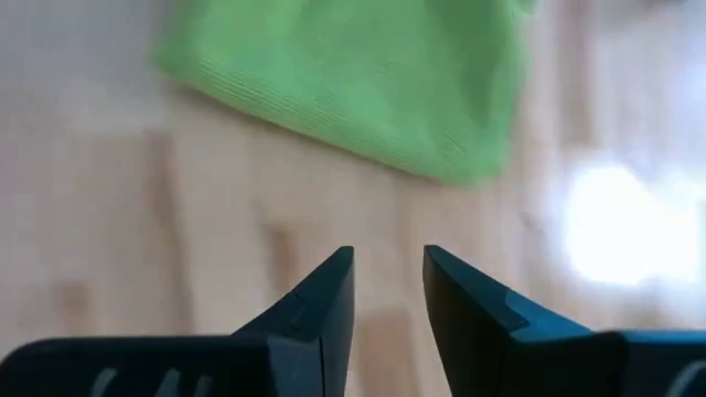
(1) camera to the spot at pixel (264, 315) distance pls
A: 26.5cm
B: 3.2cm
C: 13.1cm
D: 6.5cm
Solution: D
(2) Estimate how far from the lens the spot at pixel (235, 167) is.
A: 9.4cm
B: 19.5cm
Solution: B
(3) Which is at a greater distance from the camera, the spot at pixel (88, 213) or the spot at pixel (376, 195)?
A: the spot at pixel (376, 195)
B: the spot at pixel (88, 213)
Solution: A
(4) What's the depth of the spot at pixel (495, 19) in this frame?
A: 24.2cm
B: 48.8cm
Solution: A
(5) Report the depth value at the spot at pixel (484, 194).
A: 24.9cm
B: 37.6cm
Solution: A
